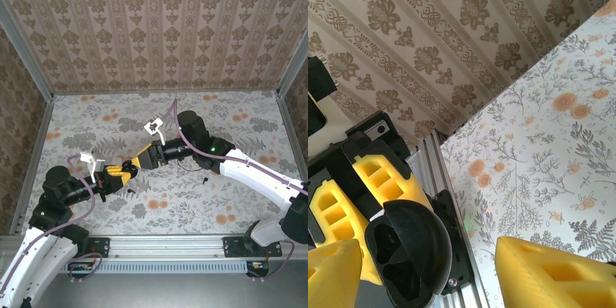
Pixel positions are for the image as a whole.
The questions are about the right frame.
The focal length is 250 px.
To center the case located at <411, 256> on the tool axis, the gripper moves 0.3 inches to the left and 0.4 inches down.
